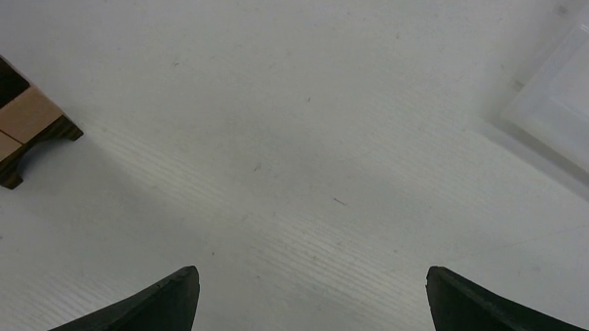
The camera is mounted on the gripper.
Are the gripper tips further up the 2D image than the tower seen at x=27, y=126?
no
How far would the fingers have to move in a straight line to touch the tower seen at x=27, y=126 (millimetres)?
roughly 201 millimeters
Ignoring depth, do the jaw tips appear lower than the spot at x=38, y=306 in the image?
no
